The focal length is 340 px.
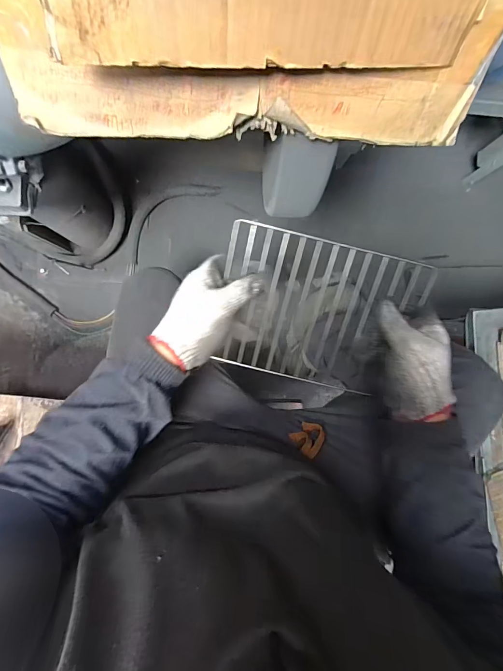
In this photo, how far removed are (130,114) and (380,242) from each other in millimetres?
924

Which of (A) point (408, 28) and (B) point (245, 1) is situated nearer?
(B) point (245, 1)

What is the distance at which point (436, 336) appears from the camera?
1.308 ft

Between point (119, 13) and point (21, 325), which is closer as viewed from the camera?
point (119, 13)

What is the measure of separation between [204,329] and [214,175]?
0.723 meters

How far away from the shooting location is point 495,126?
0.979 m

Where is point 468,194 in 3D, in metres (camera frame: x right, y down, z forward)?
(0.659, -0.429, 1.032)

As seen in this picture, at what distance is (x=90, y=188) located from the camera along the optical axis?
818 mm

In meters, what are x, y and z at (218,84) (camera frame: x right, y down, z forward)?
(-0.025, -0.195, 0.264)

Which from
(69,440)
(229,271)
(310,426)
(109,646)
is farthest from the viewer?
(310,426)

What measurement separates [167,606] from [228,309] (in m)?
0.263

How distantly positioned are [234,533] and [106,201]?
0.844 metres

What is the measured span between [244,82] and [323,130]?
76 mm

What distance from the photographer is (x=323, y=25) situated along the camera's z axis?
0.724ft

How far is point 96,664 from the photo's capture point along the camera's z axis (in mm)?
184

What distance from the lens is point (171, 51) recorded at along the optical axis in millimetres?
217

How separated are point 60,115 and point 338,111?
0.224 metres

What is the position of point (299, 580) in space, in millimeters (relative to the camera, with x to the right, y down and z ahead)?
(37, 189, 261)

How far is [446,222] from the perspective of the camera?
42.01 inches

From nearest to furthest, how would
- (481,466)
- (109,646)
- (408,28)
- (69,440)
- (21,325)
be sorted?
(109,646) < (408,28) < (69,440) < (481,466) < (21,325)

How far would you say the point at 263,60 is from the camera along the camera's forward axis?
0.754ft

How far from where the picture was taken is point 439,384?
37.6cm

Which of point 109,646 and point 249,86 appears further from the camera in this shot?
point 249,86
